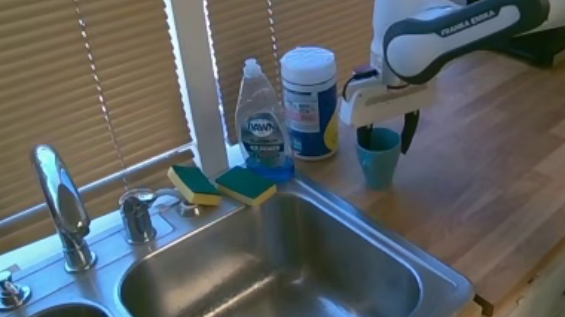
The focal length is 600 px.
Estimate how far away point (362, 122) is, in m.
1.043
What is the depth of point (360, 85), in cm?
101.5
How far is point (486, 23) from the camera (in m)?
0.802
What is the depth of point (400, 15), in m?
0.959
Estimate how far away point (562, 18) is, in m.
0.785
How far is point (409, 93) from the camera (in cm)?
107.7
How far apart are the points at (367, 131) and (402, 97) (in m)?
0.087
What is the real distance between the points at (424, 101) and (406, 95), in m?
0.050
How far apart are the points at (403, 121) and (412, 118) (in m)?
0.022
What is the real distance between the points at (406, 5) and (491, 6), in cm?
19.1
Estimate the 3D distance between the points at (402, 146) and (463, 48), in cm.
36.9
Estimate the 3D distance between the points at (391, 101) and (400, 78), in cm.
17.0
